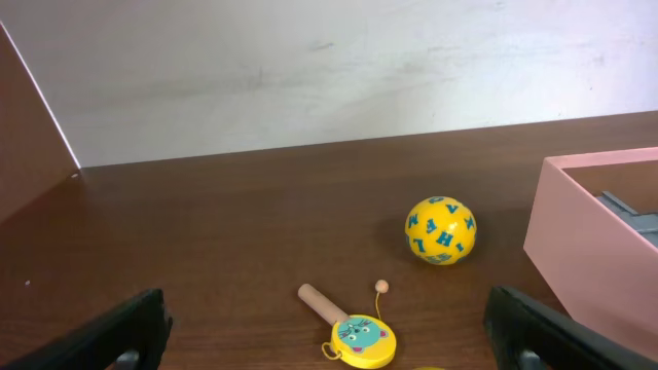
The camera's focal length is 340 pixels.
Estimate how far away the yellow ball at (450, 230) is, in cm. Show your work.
Real span ≈ 6.7 cm
Edge pixels: (405, 230), (476, 230)
Apparent span = 476 − 405 = 71 px
Distance from the camera = focal length × real span ÷ apparent span = 340 × 6.7 ÷ 71 = 32.1 cm
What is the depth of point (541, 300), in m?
0.29
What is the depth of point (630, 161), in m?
0.27
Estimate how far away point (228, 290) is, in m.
0.34
